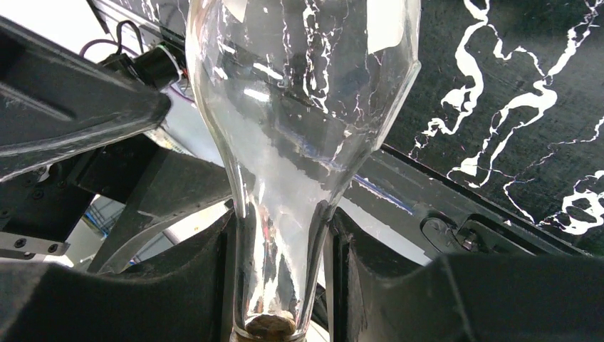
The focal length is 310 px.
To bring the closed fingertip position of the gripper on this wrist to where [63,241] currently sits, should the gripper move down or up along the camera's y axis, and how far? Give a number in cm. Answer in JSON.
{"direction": "down", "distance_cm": 2.5}

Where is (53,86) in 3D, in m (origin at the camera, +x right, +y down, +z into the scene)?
(-0.095, -0.034, 0.117)

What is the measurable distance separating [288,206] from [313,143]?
2.4 centimetres

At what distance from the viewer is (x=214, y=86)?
9.7 cm

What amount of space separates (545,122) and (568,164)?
0.03m

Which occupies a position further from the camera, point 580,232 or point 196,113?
point 196,113

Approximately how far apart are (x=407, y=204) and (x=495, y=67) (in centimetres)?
18.2

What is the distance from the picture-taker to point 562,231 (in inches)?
9.06

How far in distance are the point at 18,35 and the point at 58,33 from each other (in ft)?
2.30

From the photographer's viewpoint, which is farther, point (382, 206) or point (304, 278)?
point (382, 206)

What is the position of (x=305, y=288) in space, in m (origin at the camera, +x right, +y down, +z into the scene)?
(0.001, 0.042, 0.114)

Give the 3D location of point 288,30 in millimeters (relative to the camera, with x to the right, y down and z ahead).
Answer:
(-4, -42, 89)

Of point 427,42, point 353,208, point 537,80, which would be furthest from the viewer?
point 353,208

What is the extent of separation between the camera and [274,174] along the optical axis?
10.3cm

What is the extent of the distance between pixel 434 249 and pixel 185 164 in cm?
28.8

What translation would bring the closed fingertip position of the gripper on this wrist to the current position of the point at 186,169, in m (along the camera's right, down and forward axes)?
(-0.074, -0.021, 0.067)

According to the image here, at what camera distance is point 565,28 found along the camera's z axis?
0.516 feet

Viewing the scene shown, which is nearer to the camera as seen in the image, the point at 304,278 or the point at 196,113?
the point at 304,278

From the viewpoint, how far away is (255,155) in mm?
101

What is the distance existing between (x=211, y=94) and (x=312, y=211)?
0.05 metres

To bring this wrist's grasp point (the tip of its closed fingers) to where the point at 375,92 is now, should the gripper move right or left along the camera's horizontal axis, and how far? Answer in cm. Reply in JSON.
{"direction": "right", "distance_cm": 3.1}

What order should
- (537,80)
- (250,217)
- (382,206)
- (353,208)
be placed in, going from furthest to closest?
1. (353,208)
2. (382,206)
3. (537,80)
4. (250,217)

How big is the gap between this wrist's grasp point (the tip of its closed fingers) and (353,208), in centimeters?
29.2

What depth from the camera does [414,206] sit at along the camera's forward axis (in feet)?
1.10

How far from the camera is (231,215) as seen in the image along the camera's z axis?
12.1 cm

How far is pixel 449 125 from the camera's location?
0.24 m

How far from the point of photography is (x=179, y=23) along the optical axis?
44.8 cm
